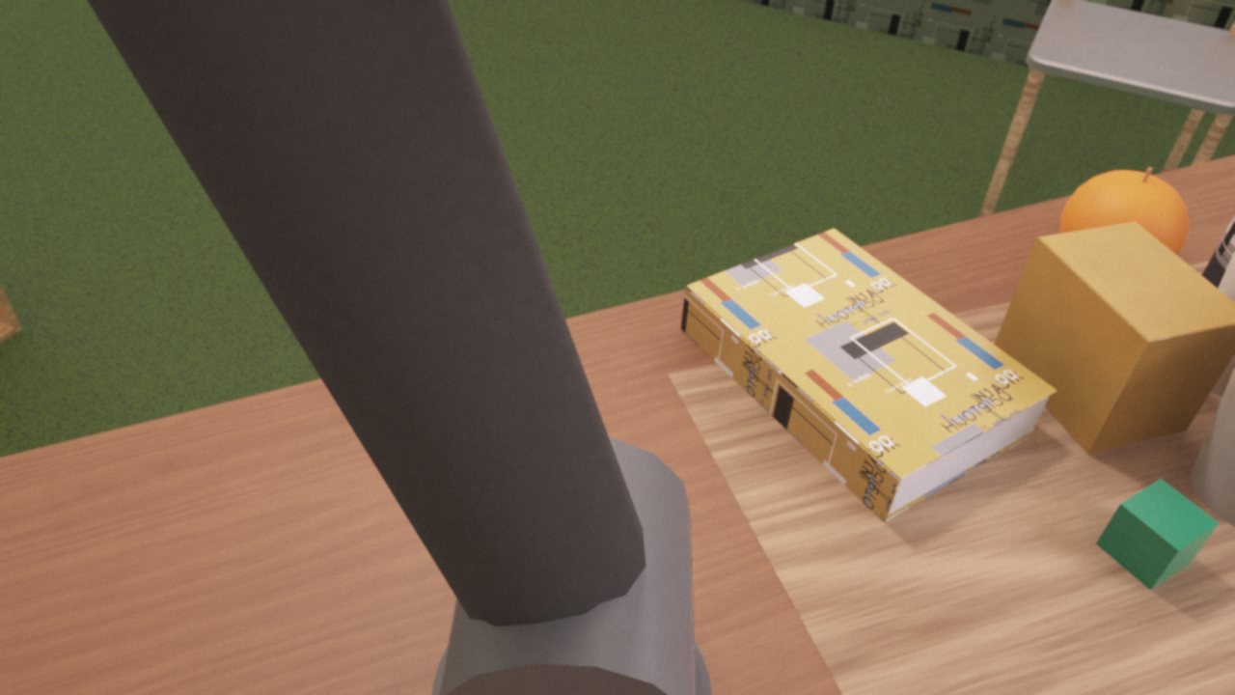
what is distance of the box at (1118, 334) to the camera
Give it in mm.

508

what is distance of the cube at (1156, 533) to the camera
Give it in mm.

464

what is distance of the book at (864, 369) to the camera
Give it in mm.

541

